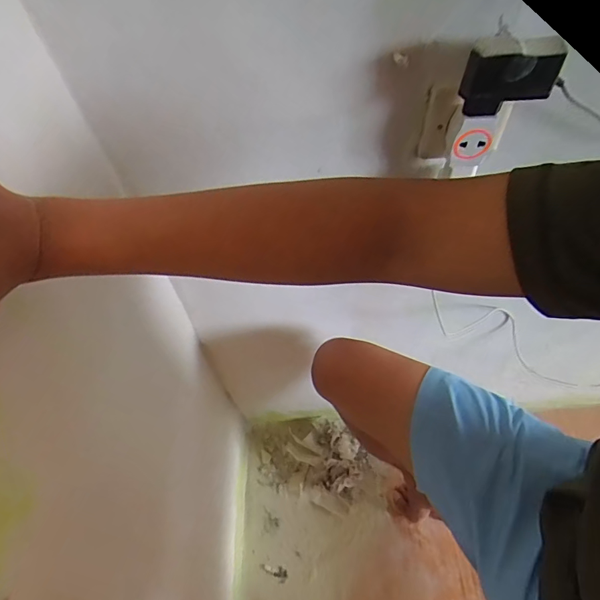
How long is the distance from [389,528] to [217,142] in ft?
3.030

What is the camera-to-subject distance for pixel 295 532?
39.48 inches

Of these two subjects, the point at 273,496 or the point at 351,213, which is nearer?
the point at 351,213

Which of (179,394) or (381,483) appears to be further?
(381,483)

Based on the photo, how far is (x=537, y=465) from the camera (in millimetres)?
527

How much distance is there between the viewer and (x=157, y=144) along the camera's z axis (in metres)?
0.460

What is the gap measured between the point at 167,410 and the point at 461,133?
489mm

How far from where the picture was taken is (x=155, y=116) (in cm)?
43.8

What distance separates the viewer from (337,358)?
25.47 inches

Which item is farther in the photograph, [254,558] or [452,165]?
[254,558]

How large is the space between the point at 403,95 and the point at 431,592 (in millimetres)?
977

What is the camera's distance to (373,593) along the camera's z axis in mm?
934

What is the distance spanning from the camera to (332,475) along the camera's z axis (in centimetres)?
101.3

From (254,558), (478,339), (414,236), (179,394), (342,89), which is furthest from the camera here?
(254,558)

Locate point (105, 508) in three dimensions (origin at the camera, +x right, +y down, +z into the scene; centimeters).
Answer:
(-19.5, 20.9, 43.8)

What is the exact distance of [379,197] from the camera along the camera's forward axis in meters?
0.311

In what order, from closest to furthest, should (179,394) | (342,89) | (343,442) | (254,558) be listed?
(342,89)
(179,394)
(254,558)
(343,442)

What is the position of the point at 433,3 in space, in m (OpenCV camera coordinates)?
(0.091, -0.202, 0.298)

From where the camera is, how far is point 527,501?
519 mm

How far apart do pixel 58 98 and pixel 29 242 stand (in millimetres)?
219

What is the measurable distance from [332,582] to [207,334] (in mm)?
624

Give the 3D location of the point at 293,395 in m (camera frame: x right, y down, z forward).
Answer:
(-0.015, 0.228, 1.043)

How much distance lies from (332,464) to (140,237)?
0.889 m
